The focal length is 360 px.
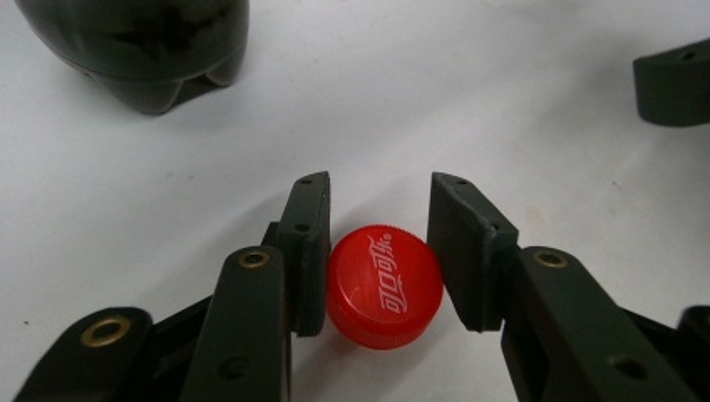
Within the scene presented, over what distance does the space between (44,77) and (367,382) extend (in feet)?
0.438

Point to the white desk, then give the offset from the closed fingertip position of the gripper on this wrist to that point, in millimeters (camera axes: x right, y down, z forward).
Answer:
[503,108], offset (54, -47, 41)

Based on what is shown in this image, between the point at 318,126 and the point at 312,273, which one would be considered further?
the point at 318,126

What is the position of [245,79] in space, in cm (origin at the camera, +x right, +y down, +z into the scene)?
(-3.9, -4.3, 12.9)

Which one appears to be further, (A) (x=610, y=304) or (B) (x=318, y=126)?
(B) (x=318, y=126)

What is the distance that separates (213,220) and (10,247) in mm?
49

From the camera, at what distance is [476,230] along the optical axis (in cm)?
7.8

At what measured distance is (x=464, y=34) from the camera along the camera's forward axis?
16.7cm

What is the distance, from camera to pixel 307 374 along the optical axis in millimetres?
100

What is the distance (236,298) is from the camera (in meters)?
0.063

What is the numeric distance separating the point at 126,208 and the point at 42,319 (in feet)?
0.107

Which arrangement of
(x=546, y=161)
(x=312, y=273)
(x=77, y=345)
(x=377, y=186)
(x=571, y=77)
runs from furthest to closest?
1. (x=571, y=77)
2. (x=546, y=161)
3. (x=377, y=186)
4. (x=312, y=273)
5. (x=77, y=345)

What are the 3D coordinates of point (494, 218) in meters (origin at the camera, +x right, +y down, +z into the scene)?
(0.030, 0.004, 0.079)

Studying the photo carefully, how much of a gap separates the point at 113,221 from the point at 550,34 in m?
0.206

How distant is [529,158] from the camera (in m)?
0.146

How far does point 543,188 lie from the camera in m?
0.142

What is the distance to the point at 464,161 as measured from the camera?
0.139 meters

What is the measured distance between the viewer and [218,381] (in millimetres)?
48
